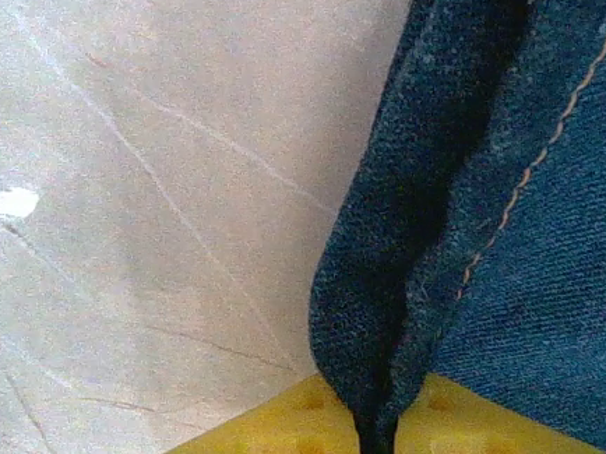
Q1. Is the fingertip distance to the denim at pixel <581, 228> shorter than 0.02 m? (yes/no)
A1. no

